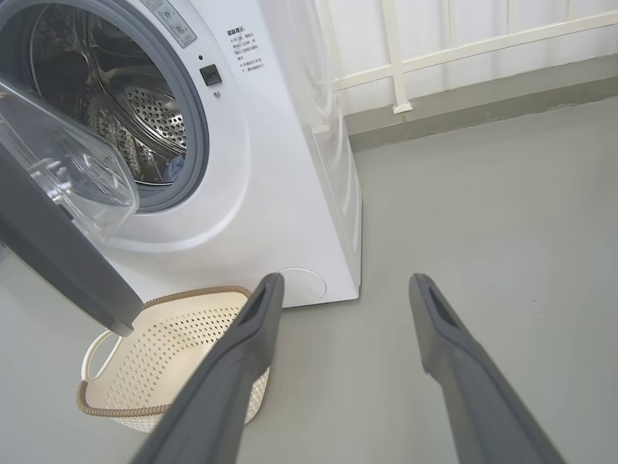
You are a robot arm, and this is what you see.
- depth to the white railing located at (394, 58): 1.013 m
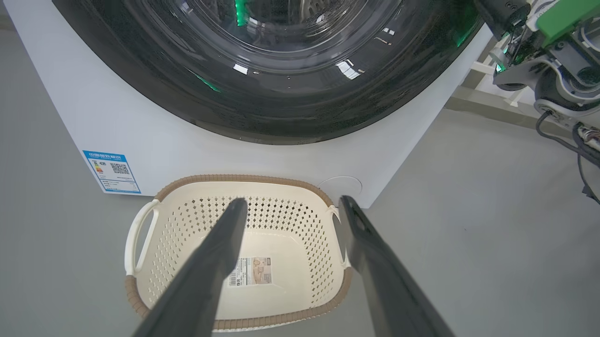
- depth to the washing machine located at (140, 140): 0.351 m
